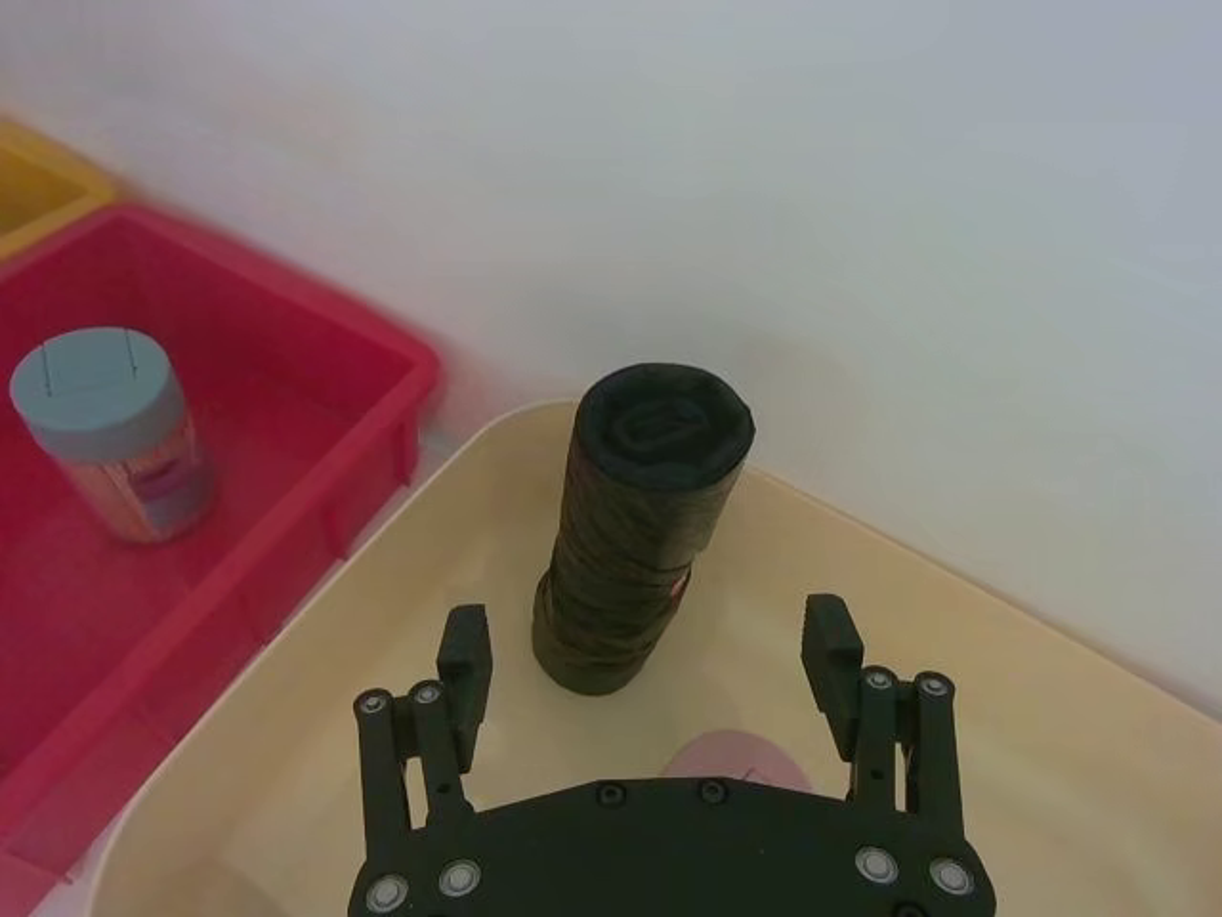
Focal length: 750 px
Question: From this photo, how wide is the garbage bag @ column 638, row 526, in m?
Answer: 0.044

